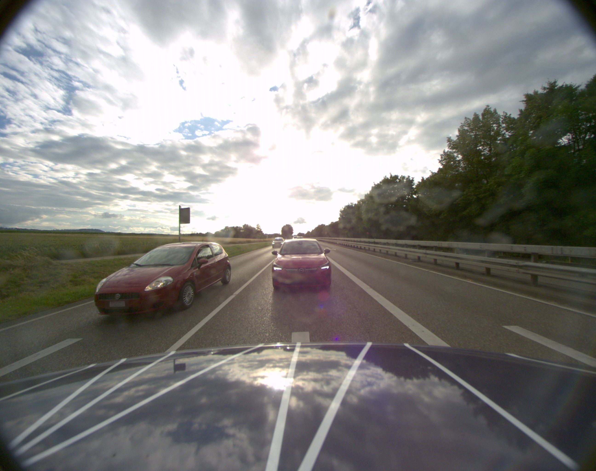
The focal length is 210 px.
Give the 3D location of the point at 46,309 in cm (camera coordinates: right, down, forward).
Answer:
(-644, 181, 533)

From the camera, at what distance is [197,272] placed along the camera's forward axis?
5.14 m

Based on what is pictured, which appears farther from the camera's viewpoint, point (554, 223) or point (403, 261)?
point (554, 223)

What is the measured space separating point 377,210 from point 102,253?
1596 inches

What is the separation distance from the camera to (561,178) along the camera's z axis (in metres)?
12.4

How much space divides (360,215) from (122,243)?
4945 centimetres

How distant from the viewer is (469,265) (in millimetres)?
7076

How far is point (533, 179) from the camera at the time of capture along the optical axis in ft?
42.9

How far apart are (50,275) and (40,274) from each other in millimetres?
269

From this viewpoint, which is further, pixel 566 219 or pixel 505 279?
pixel 566 219

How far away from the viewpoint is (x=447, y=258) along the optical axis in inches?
316

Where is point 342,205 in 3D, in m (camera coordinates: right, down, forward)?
(15.69, -11.40, 75.05)

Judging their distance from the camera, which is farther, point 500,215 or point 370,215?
point 370,215

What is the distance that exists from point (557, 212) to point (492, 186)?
419 centimetres

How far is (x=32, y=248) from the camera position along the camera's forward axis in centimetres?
1281

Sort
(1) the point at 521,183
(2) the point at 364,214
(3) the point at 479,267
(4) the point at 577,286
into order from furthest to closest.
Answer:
(2) the point at 364,214 → (1) the point at 521,183 → (3) the point at 479,267 → (4) the point at 577,286

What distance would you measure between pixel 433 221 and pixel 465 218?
4376 mm

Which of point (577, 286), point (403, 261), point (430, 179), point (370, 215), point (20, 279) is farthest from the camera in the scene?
point (370, 215)

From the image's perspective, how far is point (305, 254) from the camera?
25.1ft

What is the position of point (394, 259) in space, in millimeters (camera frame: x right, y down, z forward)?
(5613, 1293, 12314)

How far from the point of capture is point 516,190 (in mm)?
15943

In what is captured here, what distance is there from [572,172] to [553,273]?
1302 cm

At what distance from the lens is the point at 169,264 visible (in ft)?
19.8
